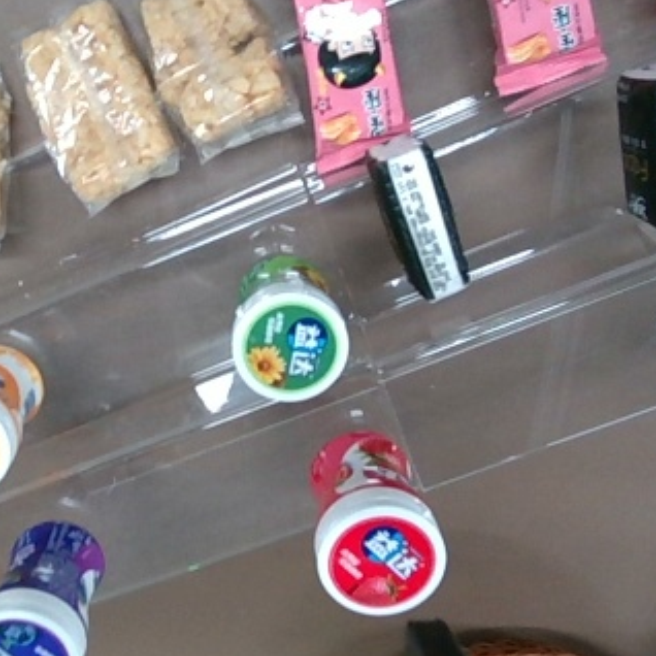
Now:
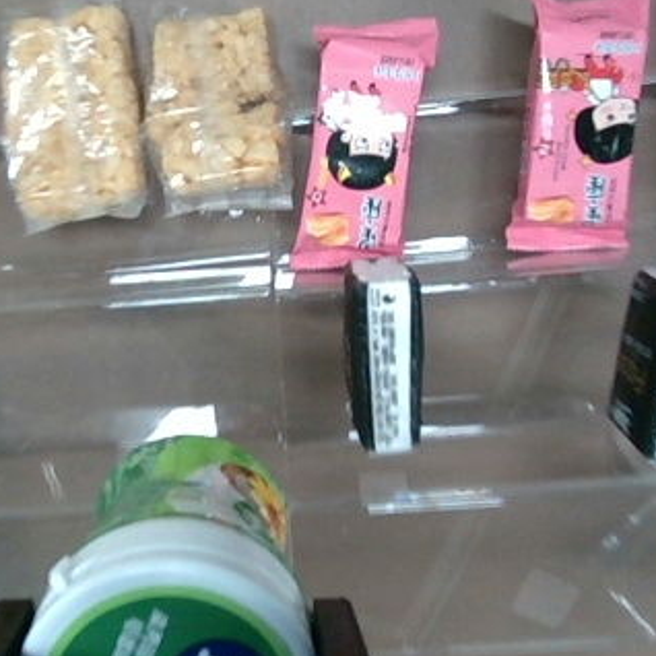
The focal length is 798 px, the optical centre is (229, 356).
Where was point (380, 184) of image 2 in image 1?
[373, 76]
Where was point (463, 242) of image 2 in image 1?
[461, 104]
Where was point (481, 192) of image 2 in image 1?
[464, 54]
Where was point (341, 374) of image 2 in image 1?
[388, 247]
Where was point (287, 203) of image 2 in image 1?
[299, 118]
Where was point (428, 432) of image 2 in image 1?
[476, 273]
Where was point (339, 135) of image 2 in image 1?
[325, 45]
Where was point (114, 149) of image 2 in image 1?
[140, 121]
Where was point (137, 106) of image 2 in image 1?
[146, 78]
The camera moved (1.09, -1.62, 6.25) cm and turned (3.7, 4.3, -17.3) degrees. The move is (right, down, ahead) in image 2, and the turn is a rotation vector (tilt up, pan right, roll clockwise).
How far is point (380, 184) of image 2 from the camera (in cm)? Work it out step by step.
Same point in image 1: (373, 76)
Lens distortion: small
Without the rotation = (373, 76) rotated by (-3.7, -4.3, 17.3) degrees = (377, 180)
Shift in y = 180 - 184 = -4 px, too small to triangulate
Depth by eye: about 38.1 cm
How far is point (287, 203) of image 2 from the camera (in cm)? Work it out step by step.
Same point in image 1: (299, 118)
Lens distortion: small
Without the rotation = (299, 118) rotated by (-3.7, -4.3, 17.3) degrees = (298, 196)
Shift in x = 298 - 287 = 11 px
Pixels from centre = 298 - 229 = 69 px
Depth = (focal length * move right - pixels from centre * move ahead) / shift = (798 * 1.09 - 69 * 6.25) / 11 = (869.82 - 431.25) / 11 = 438.57 / 11 = 39.9 cm
